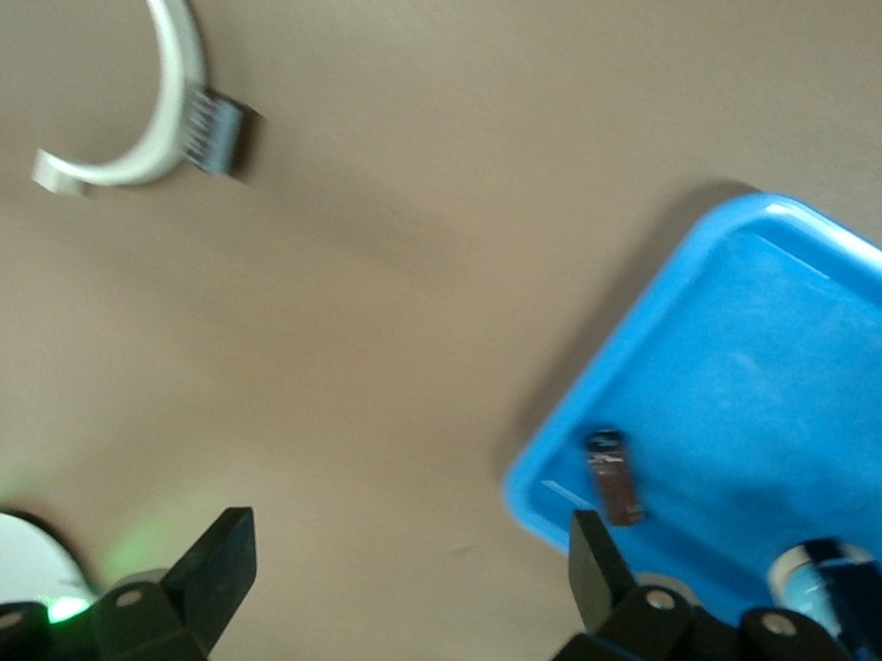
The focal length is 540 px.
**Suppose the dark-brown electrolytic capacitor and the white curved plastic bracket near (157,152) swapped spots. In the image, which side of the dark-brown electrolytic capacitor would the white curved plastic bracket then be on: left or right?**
right

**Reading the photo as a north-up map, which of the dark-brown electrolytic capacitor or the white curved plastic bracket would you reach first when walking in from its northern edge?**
the white curved plastic bracket

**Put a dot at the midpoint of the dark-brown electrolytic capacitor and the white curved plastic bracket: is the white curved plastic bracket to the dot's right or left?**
left

